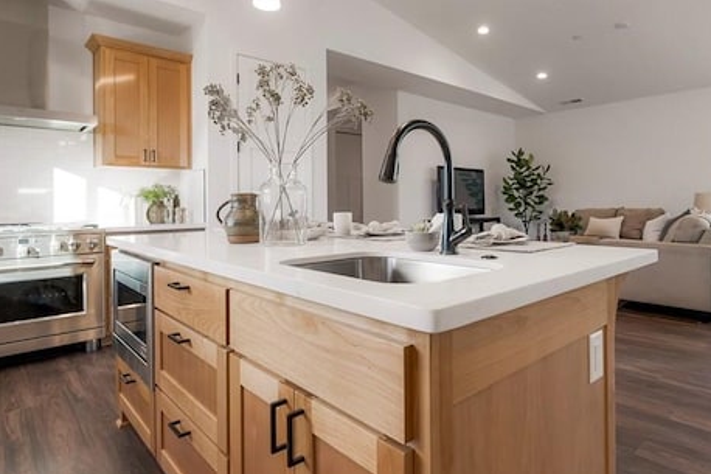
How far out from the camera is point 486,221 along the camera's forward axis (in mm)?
7164

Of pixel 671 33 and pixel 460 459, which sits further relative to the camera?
pixel 671 33

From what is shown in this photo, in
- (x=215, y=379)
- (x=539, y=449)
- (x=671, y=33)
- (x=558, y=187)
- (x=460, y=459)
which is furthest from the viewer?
(x=558, y=187)

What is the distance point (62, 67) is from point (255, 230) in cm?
307

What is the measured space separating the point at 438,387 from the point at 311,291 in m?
0.30

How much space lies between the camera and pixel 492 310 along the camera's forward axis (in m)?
0.69

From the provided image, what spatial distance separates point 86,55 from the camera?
3.70m

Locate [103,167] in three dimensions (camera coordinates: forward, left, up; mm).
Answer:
(3751, 2083, 598)

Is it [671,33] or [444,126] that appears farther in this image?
[444,126]

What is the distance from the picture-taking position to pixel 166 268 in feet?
5.09

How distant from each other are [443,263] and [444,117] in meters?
5.78

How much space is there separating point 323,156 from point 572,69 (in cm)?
379

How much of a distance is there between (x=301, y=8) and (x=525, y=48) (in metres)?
2.88

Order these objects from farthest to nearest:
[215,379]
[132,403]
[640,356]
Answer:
[640,356] → [132,403] → [215,379]

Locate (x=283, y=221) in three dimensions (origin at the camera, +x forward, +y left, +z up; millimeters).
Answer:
(1603, 257, 62)

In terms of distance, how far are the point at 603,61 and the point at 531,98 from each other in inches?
60.8

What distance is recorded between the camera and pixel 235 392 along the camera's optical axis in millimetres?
1155

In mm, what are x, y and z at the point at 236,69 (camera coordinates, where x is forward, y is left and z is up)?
(3645, 991, 1428)

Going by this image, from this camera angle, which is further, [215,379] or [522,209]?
[522,209]

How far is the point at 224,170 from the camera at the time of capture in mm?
3670

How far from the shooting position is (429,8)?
4.52 m

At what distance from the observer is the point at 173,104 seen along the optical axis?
3.77 m

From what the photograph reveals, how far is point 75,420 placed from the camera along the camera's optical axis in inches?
91.7
